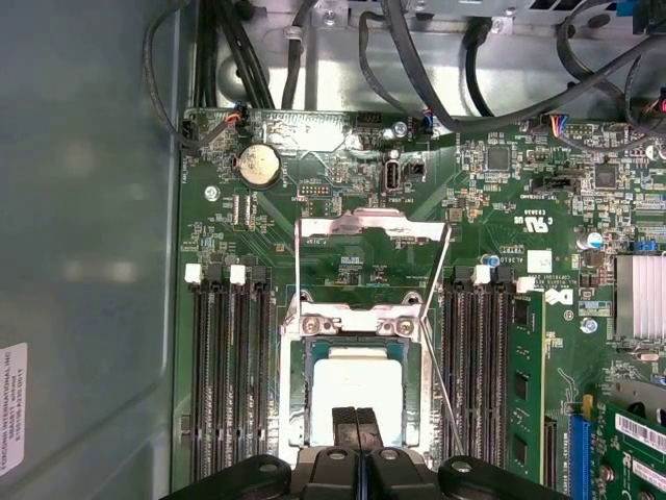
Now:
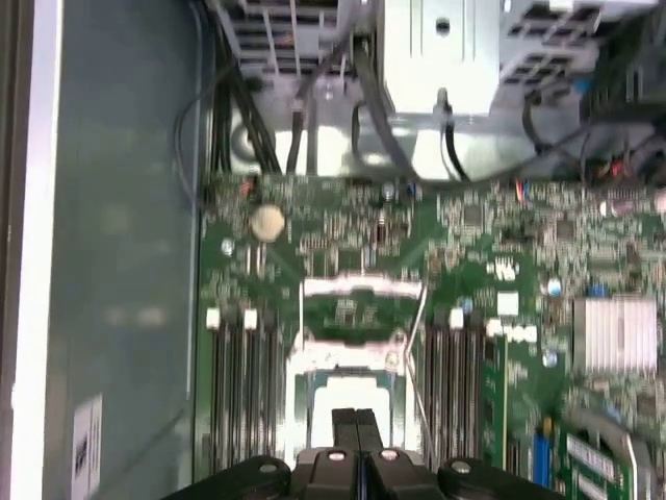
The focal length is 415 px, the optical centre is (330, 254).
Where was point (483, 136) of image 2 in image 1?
[508, 73]
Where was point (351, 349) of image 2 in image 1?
[356, 313]
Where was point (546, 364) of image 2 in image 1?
[584, 332]
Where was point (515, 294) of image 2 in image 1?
[548, 251]
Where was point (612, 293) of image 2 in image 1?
[661, 249]
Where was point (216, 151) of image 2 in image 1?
[201, 87]
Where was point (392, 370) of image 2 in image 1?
[405, 338]
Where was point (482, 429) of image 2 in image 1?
[511, 408]
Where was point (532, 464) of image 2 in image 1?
[569, 448]
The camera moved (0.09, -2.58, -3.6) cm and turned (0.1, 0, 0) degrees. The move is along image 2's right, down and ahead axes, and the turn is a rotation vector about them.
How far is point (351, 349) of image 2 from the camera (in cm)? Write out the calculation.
Same point in image 1: (356, 313)
Lens distortion: small
Corrected for the turn = (356, 313) rotated by (-0.1, 0, 0) degrees = (356, 314)
Disparity in y = 314 - 349 = -35 px
Pixels from centre = 314 - 254 = 60 px
Depth = (focal length · move down - pixels from centre · move ahead) / disparity = (415 · (-2.58) - 60 · (-3.6)) / (-35) = (-1070.7 - (-216)) / (-35) = -854.7 / (-35) = 24.4 cm
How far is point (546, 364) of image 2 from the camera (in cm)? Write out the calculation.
Same point in image 1: (584, 332)
Lens distortion: small
Corrected for the turn = (584, 332) rotated by (-0.1, 0, 0) degrees = (584, 333)
Disparity in x = 584 - 546 = 38 px
Pixels from centre = 584 - 330 = 254 px
Depth = (focal length · move right - pixels from centre · move ahead) / disparity = (415 · 0.09 - 254 · (-3.6)) / 38 = (37.35 - (-914.4)) / 38 = 951.75 / 38 = 25.0 cm
